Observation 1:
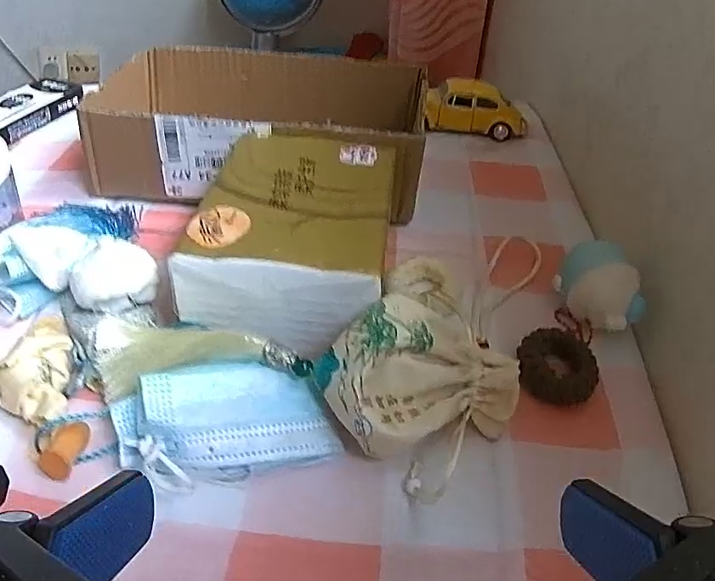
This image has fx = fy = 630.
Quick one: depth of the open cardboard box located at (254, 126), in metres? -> 0.372 m.
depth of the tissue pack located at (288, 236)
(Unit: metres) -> 0.284 m.
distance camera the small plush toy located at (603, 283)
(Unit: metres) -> 0.318 m.
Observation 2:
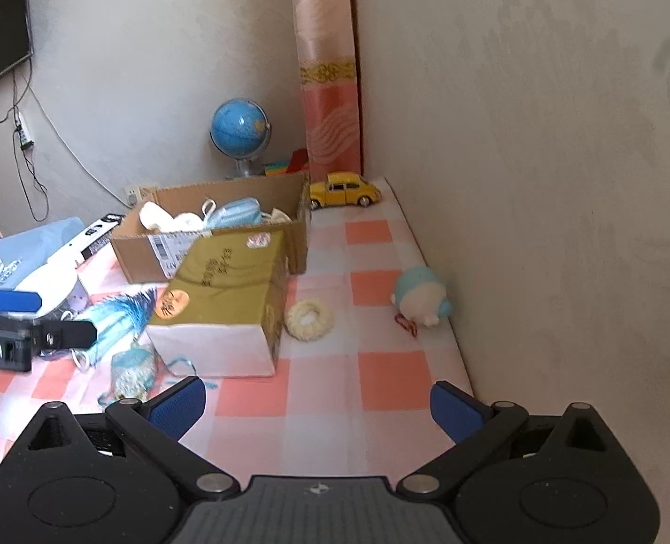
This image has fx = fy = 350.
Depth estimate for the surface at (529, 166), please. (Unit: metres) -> 0.162 m.
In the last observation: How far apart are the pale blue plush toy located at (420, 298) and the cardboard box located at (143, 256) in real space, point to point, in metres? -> 0.297 m.
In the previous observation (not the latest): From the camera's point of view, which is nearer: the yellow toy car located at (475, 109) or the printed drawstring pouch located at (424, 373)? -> The printed drawstring pouch.
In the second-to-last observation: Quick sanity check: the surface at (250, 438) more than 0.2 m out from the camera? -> Yes.
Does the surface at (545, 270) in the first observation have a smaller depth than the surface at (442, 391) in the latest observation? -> No.
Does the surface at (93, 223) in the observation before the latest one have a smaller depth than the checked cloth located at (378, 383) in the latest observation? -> No.
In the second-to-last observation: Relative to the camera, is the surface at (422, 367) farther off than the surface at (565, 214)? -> No.
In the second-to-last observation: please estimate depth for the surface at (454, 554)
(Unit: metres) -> 0.224 m.
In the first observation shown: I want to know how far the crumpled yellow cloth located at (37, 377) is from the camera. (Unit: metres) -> 0.257 m.
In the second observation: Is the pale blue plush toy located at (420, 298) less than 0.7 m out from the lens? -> Yes.
